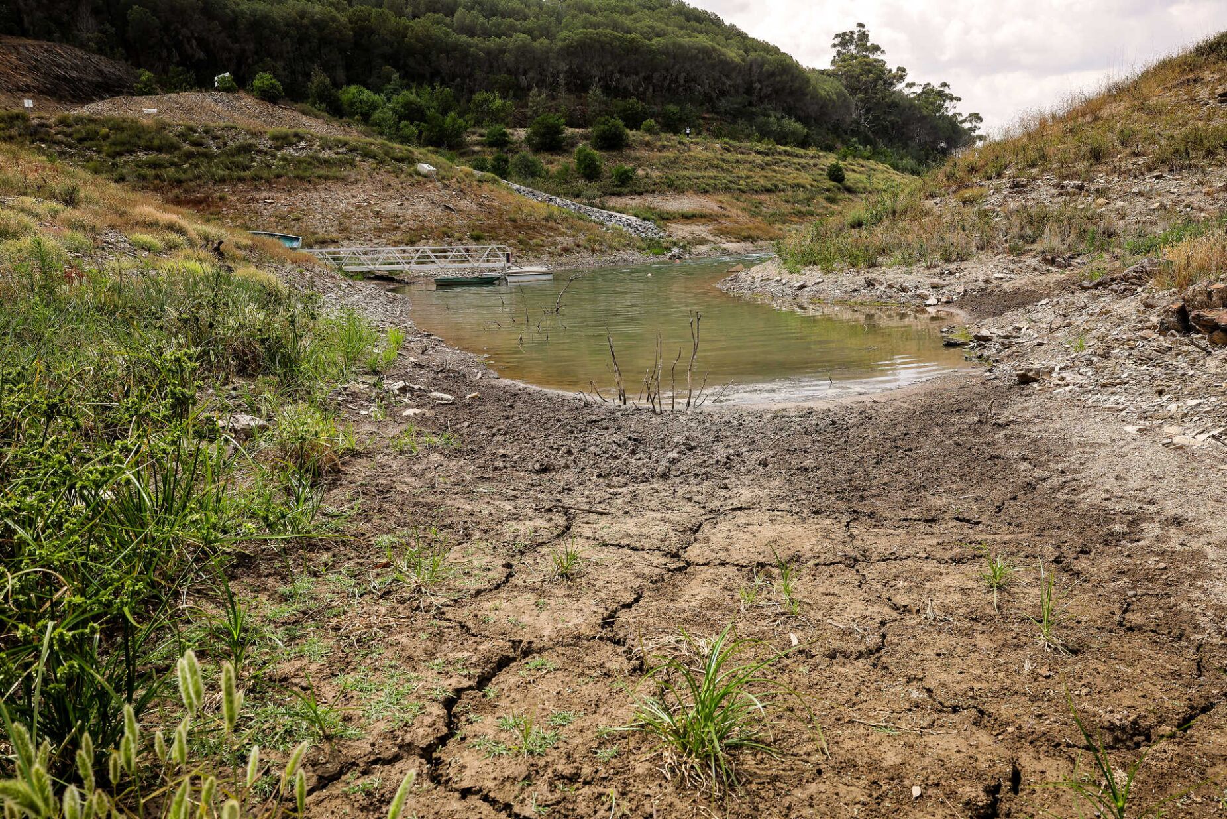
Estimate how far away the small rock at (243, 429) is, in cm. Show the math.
Edges: (218, 422), (268, 427)
Real size ≈ 30.5 cm
Apparent size = √((268 - 218)² + (427 - 422)²) = 50 px
Focal length ≈ 660 px
Distance from the camera = focal length × real size / apparent size = 660 × 30.5 / 50 = 402.6 cm
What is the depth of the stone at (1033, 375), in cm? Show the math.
Edges: (1015, 378), (1052, 371)
Real size ≈ 32.5 cm
Apparent size = √((1052 - 1015)² + (378 - 371)²) = 38 px
Distance from the camera = focal length × real size / apparent size = 660 × 32.5 / 38 = 564.5 cm
